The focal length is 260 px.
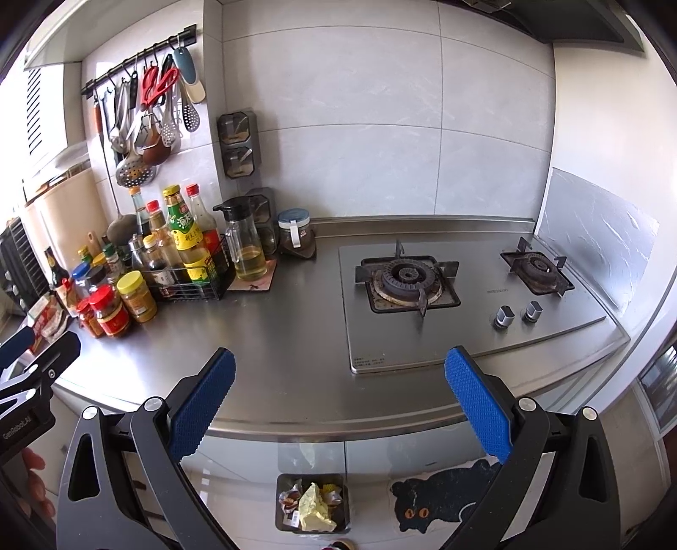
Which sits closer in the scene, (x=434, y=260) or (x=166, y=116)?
(x=166, y=116)

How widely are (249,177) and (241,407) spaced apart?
0.589m

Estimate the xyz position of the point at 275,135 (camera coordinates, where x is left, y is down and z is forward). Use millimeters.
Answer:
(165, -380, 605)

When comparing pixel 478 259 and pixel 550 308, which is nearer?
pixel 550 308

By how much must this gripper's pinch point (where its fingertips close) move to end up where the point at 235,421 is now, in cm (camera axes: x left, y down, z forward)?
(15.4, 17.7, 19.4)

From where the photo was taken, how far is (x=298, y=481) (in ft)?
1.956

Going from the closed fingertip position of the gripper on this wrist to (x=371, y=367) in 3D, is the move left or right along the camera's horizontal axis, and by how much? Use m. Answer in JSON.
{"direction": "right", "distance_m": 0.051}

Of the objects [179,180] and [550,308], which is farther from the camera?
[179,180]

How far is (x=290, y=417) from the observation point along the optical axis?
33.4 cm

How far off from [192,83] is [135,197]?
0.990 feet

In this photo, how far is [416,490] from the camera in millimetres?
756

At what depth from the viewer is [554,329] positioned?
40.7 centimetres

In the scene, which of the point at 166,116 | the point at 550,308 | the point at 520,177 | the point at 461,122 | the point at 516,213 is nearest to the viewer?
the point at 166,116

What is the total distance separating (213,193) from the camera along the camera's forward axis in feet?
1.853

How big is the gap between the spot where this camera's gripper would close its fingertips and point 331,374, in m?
0.290

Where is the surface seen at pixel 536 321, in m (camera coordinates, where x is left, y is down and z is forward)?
(-0.423, 0.092, 0.429)

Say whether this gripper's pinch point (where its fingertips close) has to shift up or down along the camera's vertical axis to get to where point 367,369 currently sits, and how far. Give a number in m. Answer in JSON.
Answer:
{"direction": "down", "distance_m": 0.106}

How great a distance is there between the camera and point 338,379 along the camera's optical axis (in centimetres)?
38.7

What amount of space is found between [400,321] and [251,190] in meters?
0.530

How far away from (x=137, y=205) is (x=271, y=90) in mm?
446

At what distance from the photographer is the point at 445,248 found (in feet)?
2.248

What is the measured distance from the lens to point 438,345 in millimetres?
417

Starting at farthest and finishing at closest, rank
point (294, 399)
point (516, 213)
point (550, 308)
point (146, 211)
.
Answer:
point (516, 213)
point (146, 211)
point (550, 308)
point (294, 399)

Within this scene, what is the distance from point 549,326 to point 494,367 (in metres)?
0.195

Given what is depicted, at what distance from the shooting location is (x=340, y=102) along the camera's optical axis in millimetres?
563

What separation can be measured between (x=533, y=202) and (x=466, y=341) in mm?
717

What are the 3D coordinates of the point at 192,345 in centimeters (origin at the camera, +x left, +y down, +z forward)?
(28.5, 13.3, 44.1)
